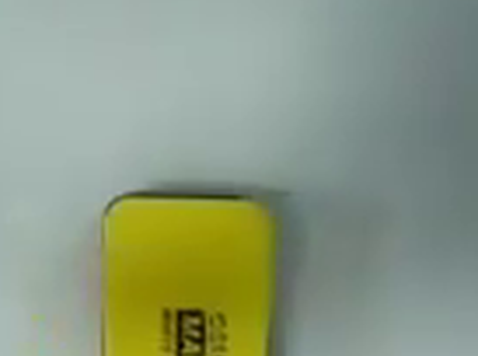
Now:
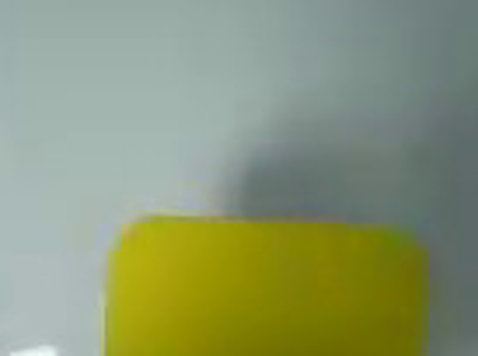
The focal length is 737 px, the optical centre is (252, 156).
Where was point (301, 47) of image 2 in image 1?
out of view
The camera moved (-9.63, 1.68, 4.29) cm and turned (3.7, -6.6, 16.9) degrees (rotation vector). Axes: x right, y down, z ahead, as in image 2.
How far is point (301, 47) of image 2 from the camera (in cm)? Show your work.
Same point in image 1: out of view, so can't triangulate
Depth by eye ~ 19.1 cm
